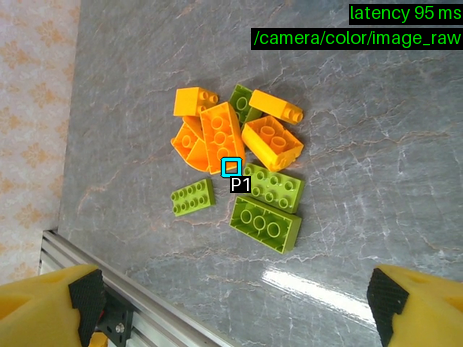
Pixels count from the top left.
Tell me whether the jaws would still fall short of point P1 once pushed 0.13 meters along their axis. yep
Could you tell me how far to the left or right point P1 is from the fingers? 0.003 meters to the left
